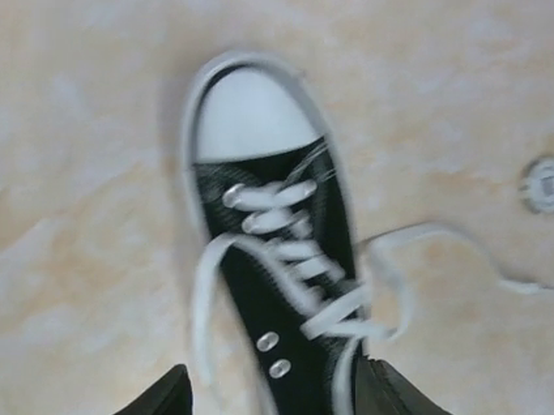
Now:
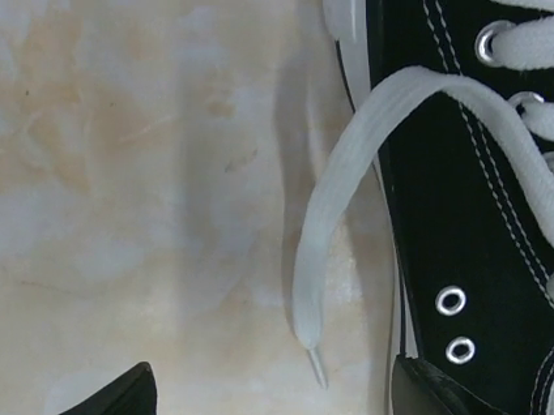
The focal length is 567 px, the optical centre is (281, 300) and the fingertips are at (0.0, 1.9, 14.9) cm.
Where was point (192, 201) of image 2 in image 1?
[136, 309]
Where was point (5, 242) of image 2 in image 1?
[41, 338]
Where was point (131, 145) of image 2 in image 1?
[104, 284]
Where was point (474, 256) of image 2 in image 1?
[271, 318]
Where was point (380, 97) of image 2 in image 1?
[209, 249]
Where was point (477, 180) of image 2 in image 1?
[261, 281]
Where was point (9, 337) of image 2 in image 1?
[41, 389]
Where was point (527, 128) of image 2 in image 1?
[271, 255]
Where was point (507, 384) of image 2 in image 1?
[308, 385]
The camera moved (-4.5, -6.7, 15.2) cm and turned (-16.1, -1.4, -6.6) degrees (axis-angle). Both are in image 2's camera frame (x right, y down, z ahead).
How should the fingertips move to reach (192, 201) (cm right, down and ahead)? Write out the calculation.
Same point in image 1: (136, 309)
Lens distortion: small
Corrected for the turn = (136, 309) rotated by (16.1, 1.4, 6.6) degrees = (155, 130)
Shift in y = 130 - 201 = -71 px
Pixels from centre = 130 - 300 = -170 px
Depth = (focal length × move down - pixels from centre × move ahead) / shift = (567 × (-6.7) - (-170) × 15.2) / (-71) = (-3798.9 - (-2584)) / (-71) = -1214.9 / (-71) = 17.1 cm
Right of the camera = (x - centre x) × depth / focal length = (192 - 281) × 17.1 / 567 = -2.7 cm
Down from the camera = (y - centre y) × depth / focal length = (201 - 300) × 17.1 / 567 = -3.0 cm
Offset = (right, down, depth) - fingertips = (-2.7, -3.0, 17.1) - (0.0, 1.9, 14.9) = (-2.7, -4.9, 2.2) cm
Between the fingers? no
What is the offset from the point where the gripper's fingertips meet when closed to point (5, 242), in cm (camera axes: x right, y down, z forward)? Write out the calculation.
Same point in image 1: (41, 338)
Lens distortion: small
Corrected for the turn = (41, 338) rotated by (16.1, 1.4, 6.6) degrees = (57, 150)
Shift in y = 150 - 242 = -92 px
Pixels from centre = 150 - 300 = -150 px
Depth = (focal length × move down - pixels from centre × move ahead) / shift = (567 × (-6.7) - (-150) × 15.2) / (-92) = (-3798.9 - (-2280)) / (-92) = -1518.9 / (-92) = 16.5 cm
Right of the camera = (x - centre x) × depth / focal length = (5 - 281) × 16.5 / 567 = -8.0 cm
Down from the camera = (y - centre y) × depth / focal length = (242 - 300) × 16.5 / 567 = -1.7 cm
Offset = (right, down, depth) - fingertips = (-8.0, -1.7, 16.5) - (0.0, 1.9, 14.9) = (-8.0, -3.6, 1.6) cm
Between the fingers? no
